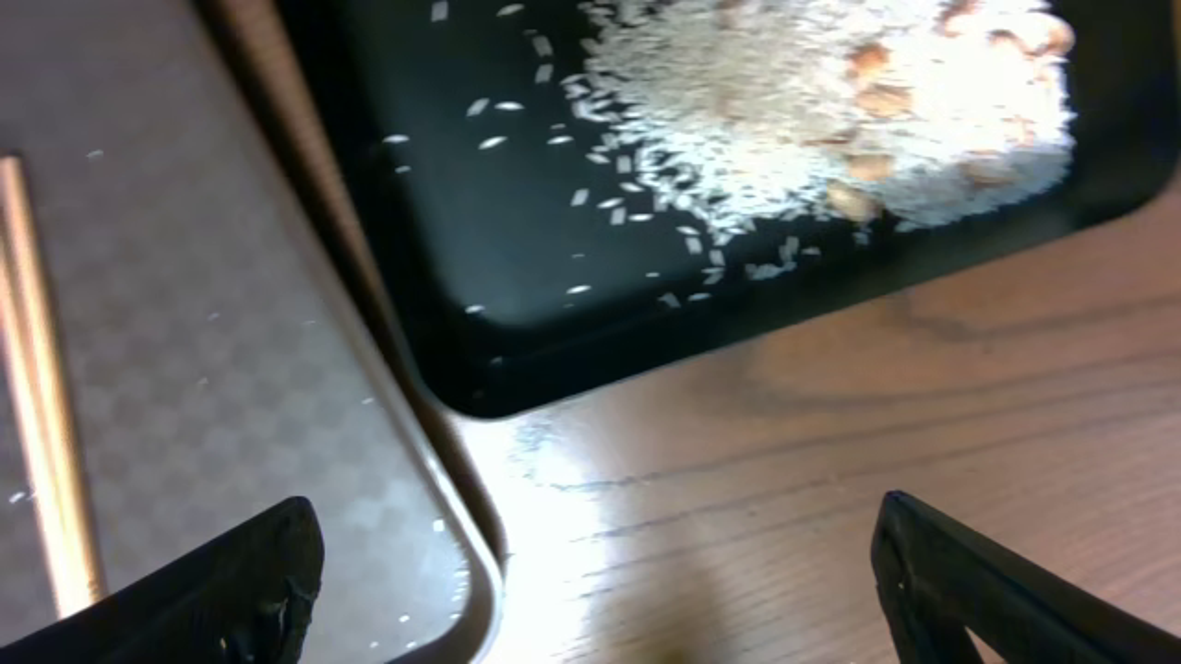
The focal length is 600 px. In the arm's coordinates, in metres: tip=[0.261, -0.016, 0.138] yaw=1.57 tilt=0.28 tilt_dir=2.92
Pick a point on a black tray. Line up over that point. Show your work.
Black tray: pixel (477, 231)
Where the gripper would land: (564, 374)
Error right in the image ~ -0.033 m
Error up in the image ~ 0.051 m
Image right, in the arm's axes = (cos(yaw), sin(yaw)) = (cos(1.57), sin(1.57)) = (0.001, 1.000)
Image up, in the arm's axes = (-sin(yaw), cos(yaw)) = (-1.000, 0.001)
Move = error right * image right + error up * image up = -0.033 * (0.001, 1.000) + 0.051 * (-1.000, 0.001) = (-0.051, -0.033) m
Goal = tip + move = (0.261, -0.016) + (-0.051, -0.033) = (0.210, -0.049) m
Length of the move = sqrt((-0.051)**2 + (-0.033)**2) = 0.061 m
Lined up before moving (within 0.02 m)? 0.061 >= 0.02, so no
